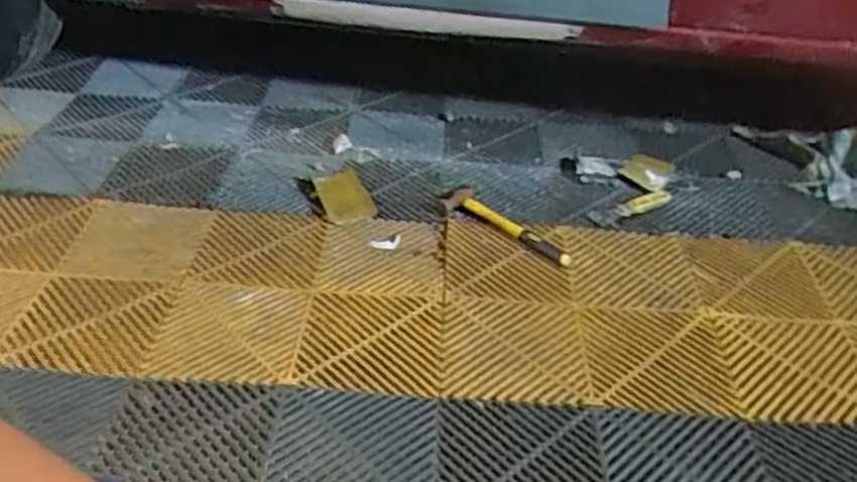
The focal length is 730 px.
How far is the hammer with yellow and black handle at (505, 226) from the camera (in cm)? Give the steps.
Edge pixels: (440, 195), (572, 259)
Real size ≈ 25.1 cm
Size in pixels = √((572 - 440)² + (259 - 195)²) = 147 px
Depth = focal length · real size / size in pixels = 730 · 25.1 / 147 = 124.6 cm
